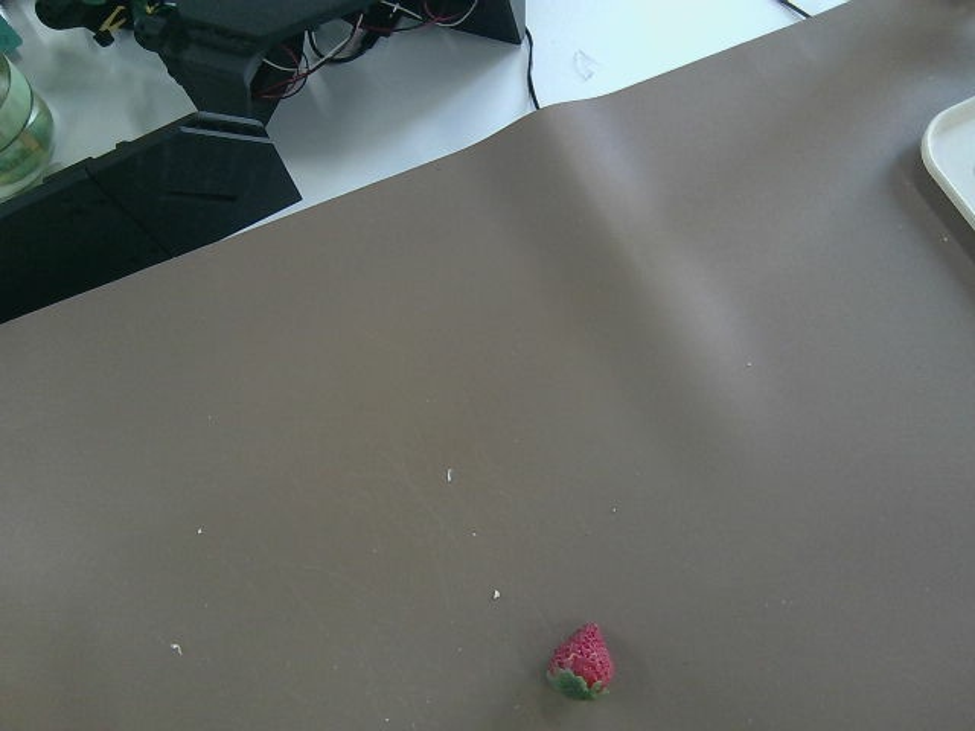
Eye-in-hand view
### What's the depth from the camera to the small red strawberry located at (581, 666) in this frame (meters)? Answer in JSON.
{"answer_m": 0.350}

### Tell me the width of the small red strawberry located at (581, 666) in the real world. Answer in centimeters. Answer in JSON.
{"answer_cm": 3.2}

